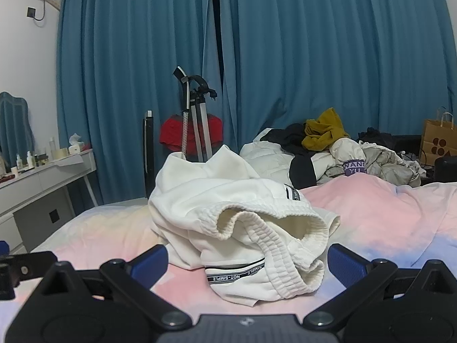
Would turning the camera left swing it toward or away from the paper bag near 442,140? away from
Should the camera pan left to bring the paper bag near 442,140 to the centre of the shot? no
